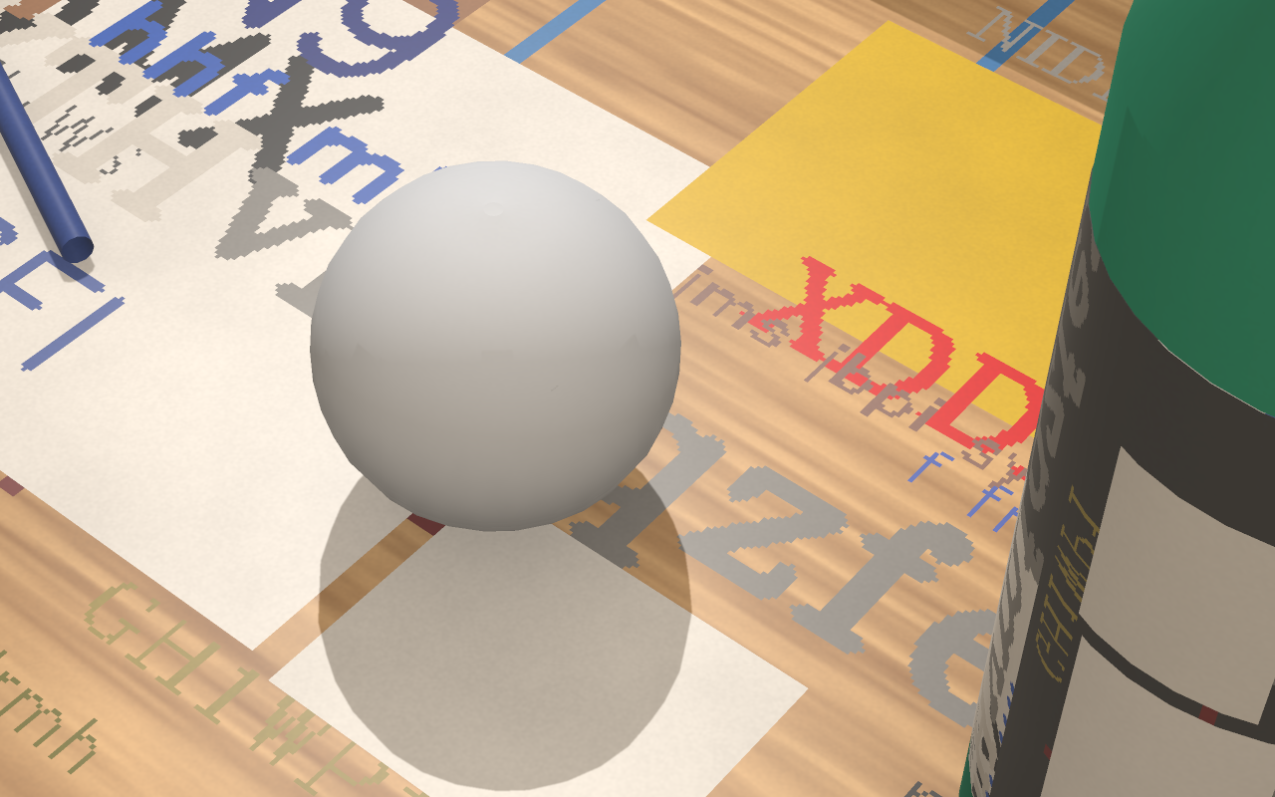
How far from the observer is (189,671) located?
34.0cm

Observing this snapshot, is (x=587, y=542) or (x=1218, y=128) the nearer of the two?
(x=1218, y=128)

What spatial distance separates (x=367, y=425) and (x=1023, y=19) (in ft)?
0.56

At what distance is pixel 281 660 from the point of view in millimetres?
342

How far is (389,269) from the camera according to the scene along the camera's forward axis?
1.075ft

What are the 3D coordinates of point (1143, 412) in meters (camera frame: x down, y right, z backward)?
(0.001, 0.049, -0.240)

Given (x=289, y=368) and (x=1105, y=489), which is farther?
(x=289, y=368)

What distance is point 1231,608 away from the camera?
246mm

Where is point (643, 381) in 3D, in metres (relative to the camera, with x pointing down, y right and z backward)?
(-0.002, 0.001, -0.333)

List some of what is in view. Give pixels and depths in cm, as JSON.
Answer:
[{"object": "ball", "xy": [495, 346], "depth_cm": 32.2}]

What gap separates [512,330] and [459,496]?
1.01 inches

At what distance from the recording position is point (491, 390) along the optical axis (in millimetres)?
322

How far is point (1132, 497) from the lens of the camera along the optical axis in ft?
0.81

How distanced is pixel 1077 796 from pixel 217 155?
0.652 feet

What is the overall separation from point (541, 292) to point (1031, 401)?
0.09 m

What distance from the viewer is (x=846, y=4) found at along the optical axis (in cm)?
44.7

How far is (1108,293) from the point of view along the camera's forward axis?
240mm
